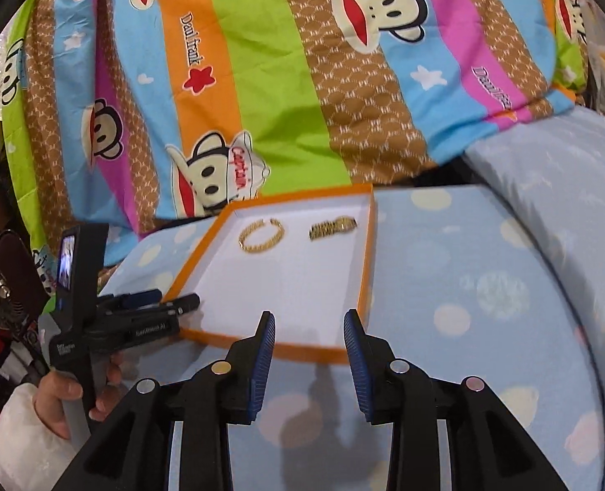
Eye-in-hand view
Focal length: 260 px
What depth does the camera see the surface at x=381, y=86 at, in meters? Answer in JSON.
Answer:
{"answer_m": 0.354}
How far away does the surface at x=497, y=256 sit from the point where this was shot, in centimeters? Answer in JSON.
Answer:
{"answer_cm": 19.0}
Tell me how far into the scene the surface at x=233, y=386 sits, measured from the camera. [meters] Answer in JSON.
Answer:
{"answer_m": 0.069}
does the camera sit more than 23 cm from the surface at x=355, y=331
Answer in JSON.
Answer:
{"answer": false}
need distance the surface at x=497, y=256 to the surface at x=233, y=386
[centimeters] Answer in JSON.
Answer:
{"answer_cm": 24.0}
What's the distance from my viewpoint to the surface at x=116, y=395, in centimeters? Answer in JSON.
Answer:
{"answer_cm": 15.9}
